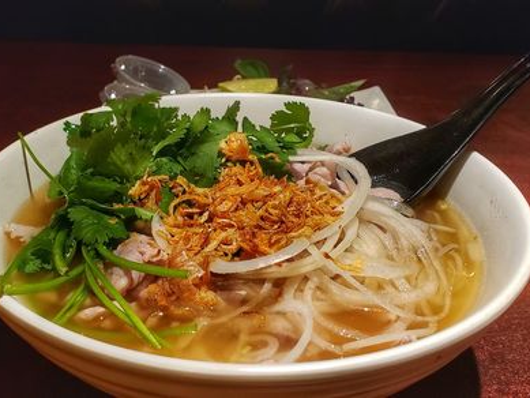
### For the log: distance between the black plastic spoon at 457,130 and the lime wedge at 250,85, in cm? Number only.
16.5

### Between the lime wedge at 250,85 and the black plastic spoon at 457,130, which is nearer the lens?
black plastic spoon

